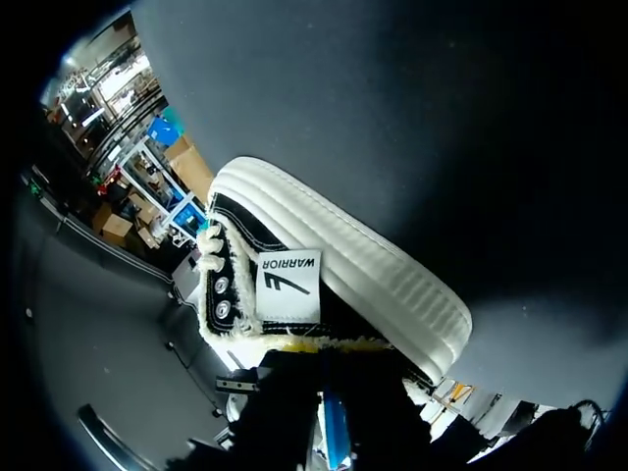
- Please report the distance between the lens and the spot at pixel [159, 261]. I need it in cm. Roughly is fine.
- 281 cm.
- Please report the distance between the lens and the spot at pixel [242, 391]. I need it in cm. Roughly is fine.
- 16 cm.
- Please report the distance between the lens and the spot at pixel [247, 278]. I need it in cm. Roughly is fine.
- 11 cm.
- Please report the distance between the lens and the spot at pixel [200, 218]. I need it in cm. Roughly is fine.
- 264 cm.
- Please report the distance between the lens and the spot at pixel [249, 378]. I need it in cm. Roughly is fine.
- 17 cm.
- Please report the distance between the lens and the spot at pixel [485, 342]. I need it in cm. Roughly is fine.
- 9 cm.
